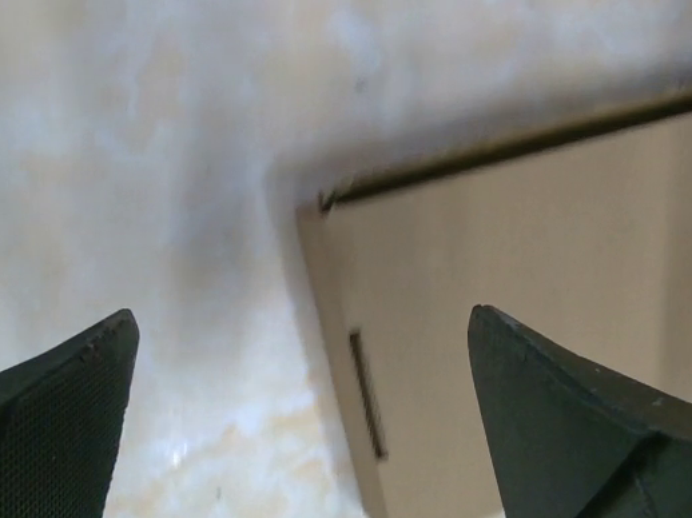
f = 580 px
Question: Choose right or left: where are the gripper jaws relative to the plain brown corrugated paper box at <620, 222> in the photo?
A. right
B. left
Answer: B.

Question: Say the robot moves its gripper 10cm forward in the direction it's pointing. Would the fingertips end up past where they'd be level with the plain brown corrugated paper box at <620, 222>?
A. Yes
B. No
Answer: A.

